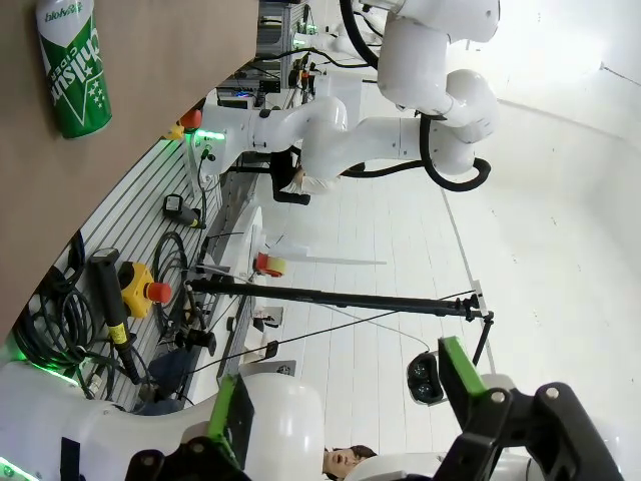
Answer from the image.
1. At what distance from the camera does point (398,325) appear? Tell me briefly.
About 8.1 feet from the camera.
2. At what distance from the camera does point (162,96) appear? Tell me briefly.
About 1.7 feet from the camera.
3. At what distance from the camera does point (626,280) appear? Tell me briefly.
About 9.3 feet from the camera.
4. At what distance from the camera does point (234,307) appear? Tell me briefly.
About 3.6 feet from the camera.
